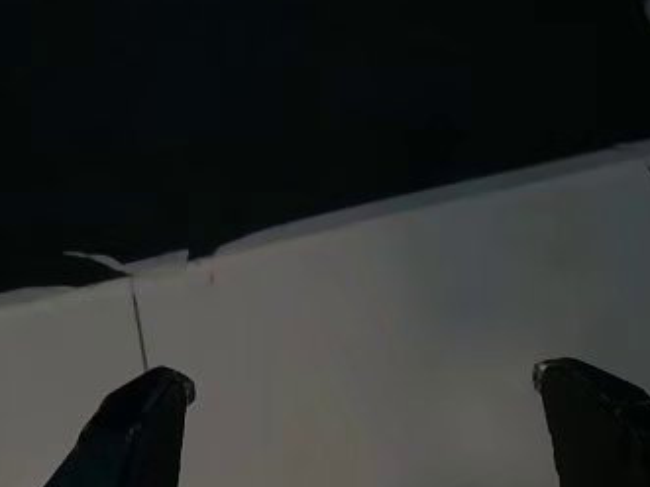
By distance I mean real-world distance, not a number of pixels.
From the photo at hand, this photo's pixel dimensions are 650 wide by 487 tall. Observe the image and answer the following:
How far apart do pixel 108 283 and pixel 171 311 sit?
79 mm

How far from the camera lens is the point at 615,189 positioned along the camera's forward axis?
0.908 meters

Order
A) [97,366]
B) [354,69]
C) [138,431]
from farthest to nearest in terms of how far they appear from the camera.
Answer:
[354,69], [97,366], [138,431]

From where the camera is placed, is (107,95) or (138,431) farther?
(107,95)

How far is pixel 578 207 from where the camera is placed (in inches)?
35.37

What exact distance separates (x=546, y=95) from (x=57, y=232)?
59.4 cm

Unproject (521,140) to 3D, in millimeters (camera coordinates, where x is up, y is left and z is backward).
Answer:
(120, -230, -958)

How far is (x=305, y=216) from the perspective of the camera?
0.888m

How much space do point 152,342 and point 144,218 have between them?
150 mm

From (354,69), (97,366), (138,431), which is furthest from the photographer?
(354,69)

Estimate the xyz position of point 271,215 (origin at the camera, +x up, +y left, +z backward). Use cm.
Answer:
(3.1, 5.9, -88.9)

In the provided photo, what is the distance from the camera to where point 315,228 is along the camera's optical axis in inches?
34.64

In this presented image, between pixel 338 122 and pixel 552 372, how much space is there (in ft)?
2.799

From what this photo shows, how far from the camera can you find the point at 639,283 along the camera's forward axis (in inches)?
33.69

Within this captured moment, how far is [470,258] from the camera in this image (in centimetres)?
86.4

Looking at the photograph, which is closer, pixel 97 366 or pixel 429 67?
pixel 97 366

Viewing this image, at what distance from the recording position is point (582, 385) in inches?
3.93

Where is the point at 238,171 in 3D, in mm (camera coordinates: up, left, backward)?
(81, 99, -916)

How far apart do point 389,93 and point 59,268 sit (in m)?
0.436

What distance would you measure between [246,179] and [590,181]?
0.387m

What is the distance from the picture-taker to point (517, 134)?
37.87 inches

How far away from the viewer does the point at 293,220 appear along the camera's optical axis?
885mm
